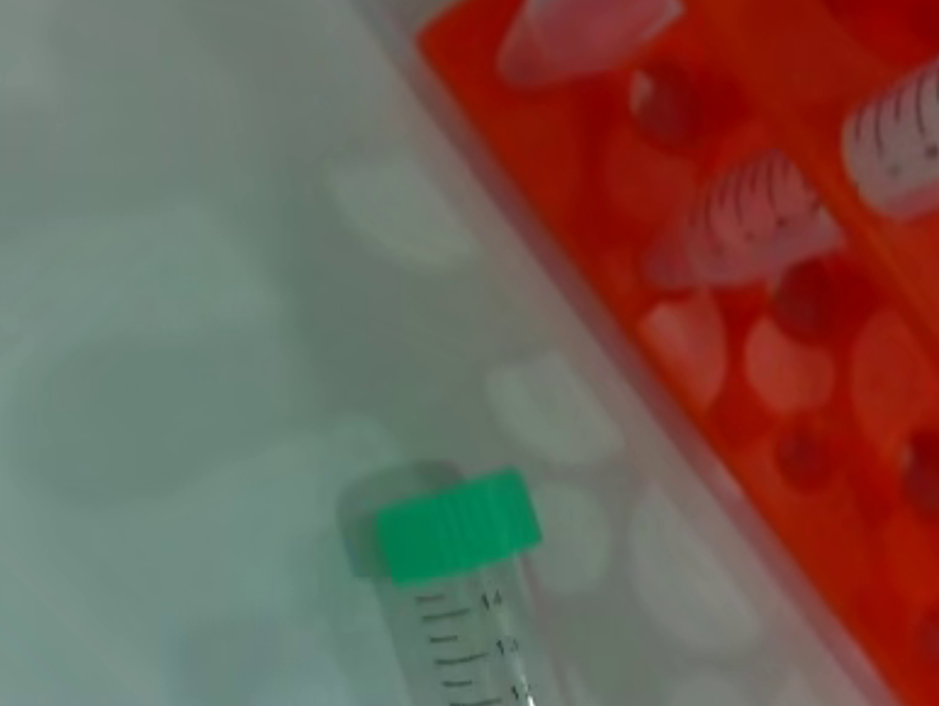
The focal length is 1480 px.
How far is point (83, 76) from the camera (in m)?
0.181
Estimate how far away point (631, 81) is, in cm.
20.3
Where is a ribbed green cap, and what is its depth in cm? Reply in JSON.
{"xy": [473, 524], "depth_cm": 18.1}
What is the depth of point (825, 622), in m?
0.215
